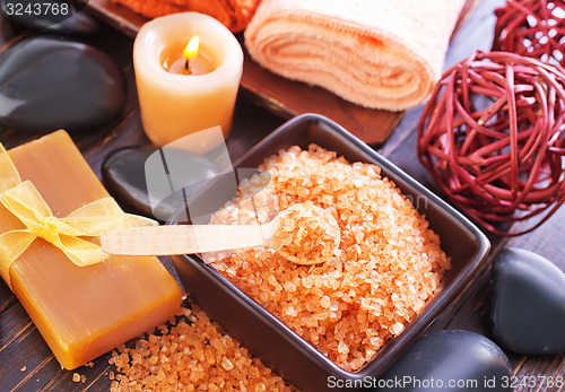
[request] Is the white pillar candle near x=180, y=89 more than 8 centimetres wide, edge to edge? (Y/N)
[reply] N.
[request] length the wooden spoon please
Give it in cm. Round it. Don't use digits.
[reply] Ten centimetres.
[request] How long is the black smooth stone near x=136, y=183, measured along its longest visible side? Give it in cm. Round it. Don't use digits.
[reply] Six centimetres.
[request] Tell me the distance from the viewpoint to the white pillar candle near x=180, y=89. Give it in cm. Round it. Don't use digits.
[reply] Forty-five centimetres.
